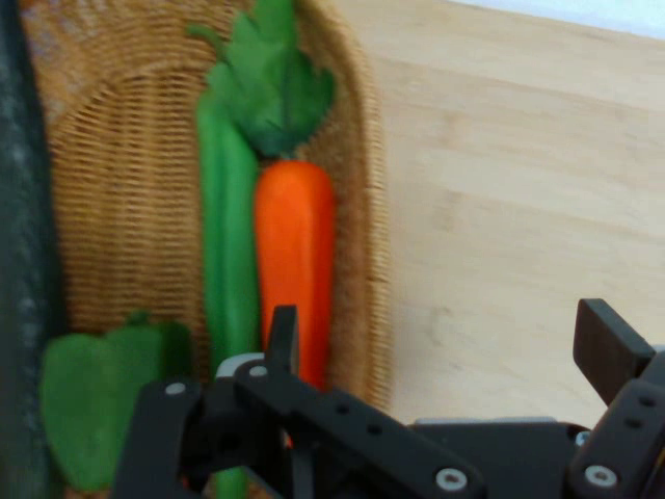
**What is the depth value of pixel (x=280, y=228)? Round it. Say it as you would aloud.**
Thirteen inches

**Depth estimate for the carrot, please. Round it. Say it as you would aloud. Answer "N/A" if you can't see it.**
Thirteen inches

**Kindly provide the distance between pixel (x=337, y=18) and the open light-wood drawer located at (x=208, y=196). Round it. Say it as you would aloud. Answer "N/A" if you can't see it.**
N/A

**Estimate how far pixel (x=507, y=64) lies from pixel (x=477, y=262) in the physical scene. Round it. Say it as you would aloud.**
Five inches

**how far is pixel (x=408, y=64) from the chunky green bell pepper located at (x=99, y=401) in real life
Round it. Say it as you would aloud. Answer "N/A" if you can't see it.**
Ten inches

